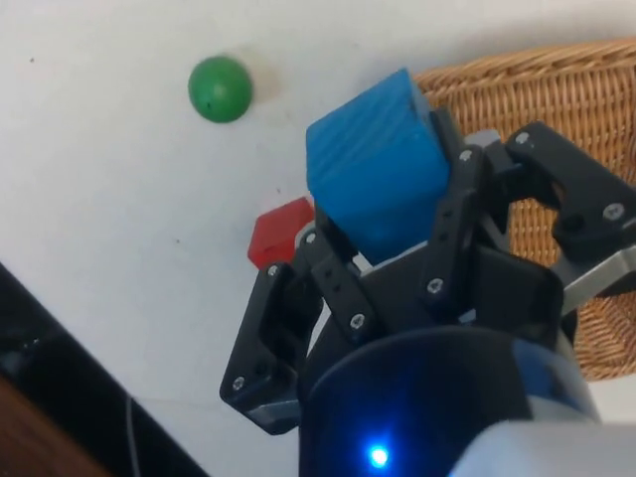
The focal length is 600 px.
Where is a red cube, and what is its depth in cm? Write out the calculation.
Position in the image: (278, 234)
Endpoints: (258, 269), (295, 199)
Size in pixels = √((295 − 258)² + (269 − 199)²) = 79 px
Physical size ≈ 6.6 cm
Distance from the camera = focal length × physical size ÷ size in pixels = 600 × 6.6 ÷ 79 = 50.1 cm
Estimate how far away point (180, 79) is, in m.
0.440
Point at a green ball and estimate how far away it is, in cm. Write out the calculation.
Position in the image: (219, 87)
Endpoints: (220, 55), (220, 122)
Size in pixels = 122 − 55 = 67 px
Physical size ≈ 4.4 cm
Distance from the camera = focal length × physical size ÷ size in pixels = 600 × 4.4 ÷ 67 = 39.4 cm
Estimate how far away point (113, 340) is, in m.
0.651
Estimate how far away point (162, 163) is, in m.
0.491
